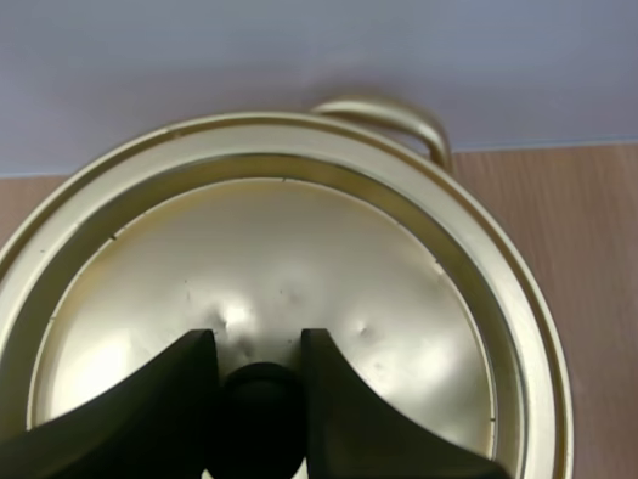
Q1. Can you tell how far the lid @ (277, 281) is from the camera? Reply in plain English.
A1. The range from the camera to the lid @ (277, 281) is 14.1 cm.

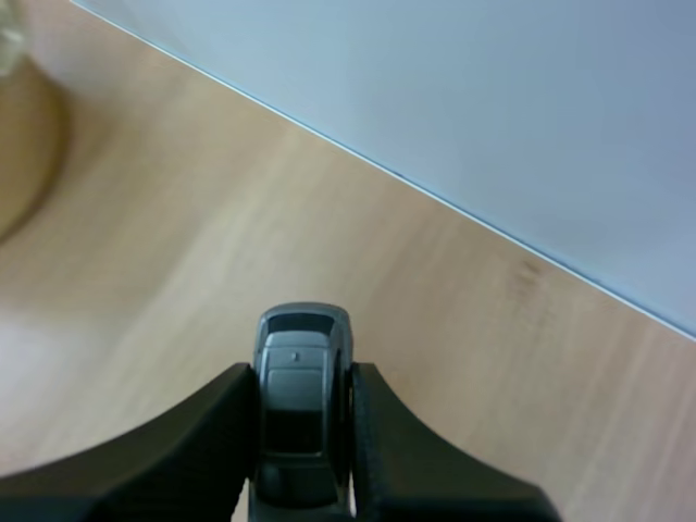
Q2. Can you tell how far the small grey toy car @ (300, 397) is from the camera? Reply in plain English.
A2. The range from the camera to the small grey toy car @ (300, 397) is 10.1 cm.

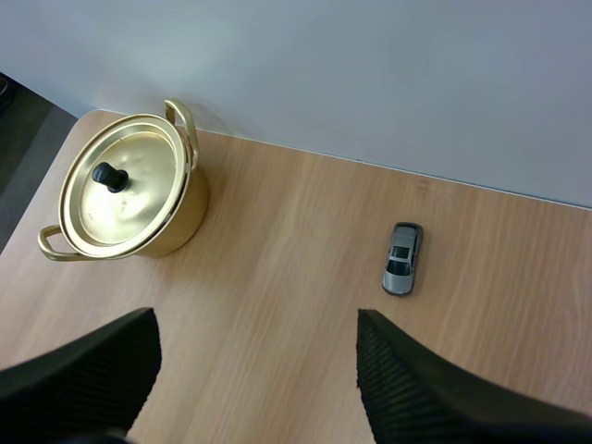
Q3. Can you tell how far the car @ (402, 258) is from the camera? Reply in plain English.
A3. The range from the camera to the car @ (402, 258) is 30.8 cm.

